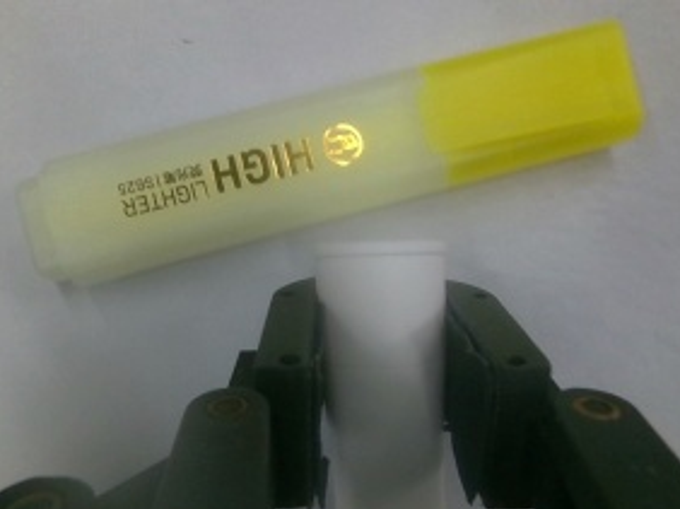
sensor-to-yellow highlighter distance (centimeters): 10
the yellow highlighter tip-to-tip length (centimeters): 12
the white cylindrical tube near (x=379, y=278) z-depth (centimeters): 9
